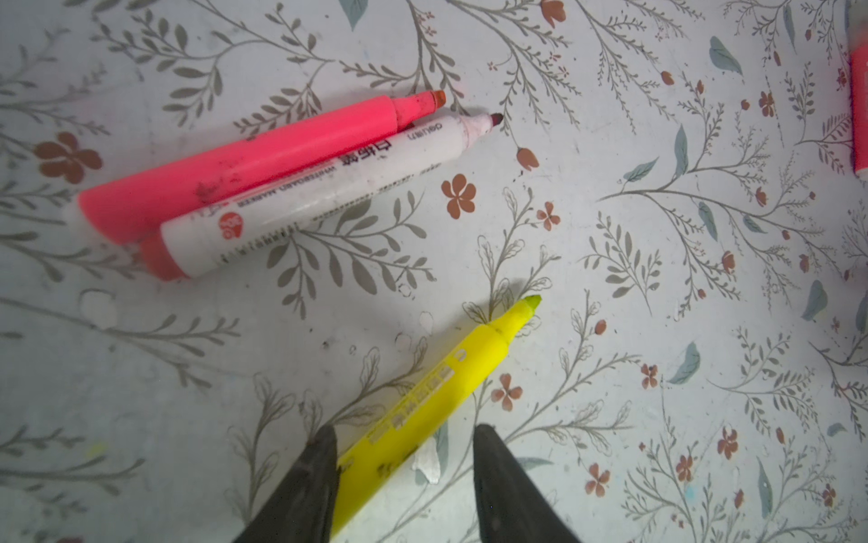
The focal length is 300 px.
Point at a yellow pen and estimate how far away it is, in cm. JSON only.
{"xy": [423, 410], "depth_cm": 9.9}
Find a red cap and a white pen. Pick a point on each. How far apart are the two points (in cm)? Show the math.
Red cap: at (158, 261), depth ≈ 8.6 cm
White pen: at (203, 240), depth ≈ 8.7 cm
Offset in the image plane ≈ 1.3 cm
Depth offset = 8.7 − 8.6 = 0.1 cm
Straight-line distance = √(offset in the image plane² + depth offset²) = √(1.3² + 0.1²) = 1.3 cm
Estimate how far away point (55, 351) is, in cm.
8.6
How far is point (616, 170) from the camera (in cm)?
15.5
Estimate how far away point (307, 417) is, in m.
0.104
